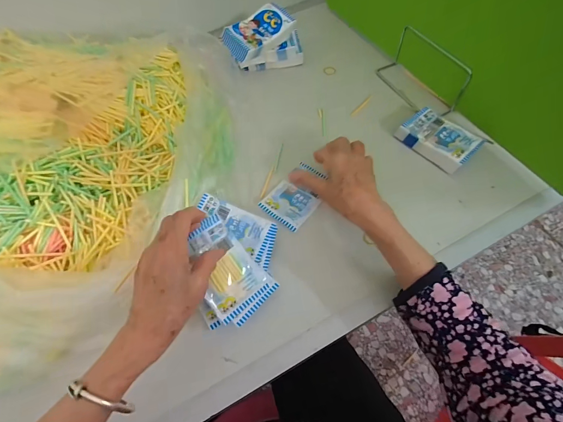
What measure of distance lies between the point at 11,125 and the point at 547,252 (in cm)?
130.9

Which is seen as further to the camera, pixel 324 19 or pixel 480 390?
pixel 324 19

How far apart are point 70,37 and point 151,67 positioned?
0.156 meters

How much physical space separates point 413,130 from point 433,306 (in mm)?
275

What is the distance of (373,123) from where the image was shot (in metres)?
0.503

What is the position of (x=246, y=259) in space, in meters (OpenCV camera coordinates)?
(-0.041, 0.057, 0.359)

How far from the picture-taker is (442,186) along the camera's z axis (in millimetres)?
446

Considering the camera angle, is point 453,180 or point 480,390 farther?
point 453,180

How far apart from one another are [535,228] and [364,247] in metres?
0.912

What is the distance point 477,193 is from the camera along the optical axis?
0.441 metres

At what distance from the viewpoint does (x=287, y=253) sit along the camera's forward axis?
404mm

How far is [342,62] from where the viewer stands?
577 mm

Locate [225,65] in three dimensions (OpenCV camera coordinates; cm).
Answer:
(-10.3, -26.5, 55.8)

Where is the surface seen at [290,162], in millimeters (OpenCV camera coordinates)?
(14, -75, 472)

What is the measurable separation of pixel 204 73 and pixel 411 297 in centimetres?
47.4

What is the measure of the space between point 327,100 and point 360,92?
6.0cm

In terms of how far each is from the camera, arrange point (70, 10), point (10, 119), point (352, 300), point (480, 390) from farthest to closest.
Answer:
1. point (70, 10)
2. point (10, 119)
3. point (352, 300)
4. point (480, 390)

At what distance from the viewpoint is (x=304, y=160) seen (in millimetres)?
473

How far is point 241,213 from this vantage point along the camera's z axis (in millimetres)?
403

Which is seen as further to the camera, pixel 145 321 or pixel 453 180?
pixel 453 180

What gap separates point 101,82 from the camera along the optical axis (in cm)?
47.0

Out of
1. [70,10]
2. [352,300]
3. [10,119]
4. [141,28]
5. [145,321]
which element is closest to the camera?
[145,321]

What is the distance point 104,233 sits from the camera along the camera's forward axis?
0.393 m
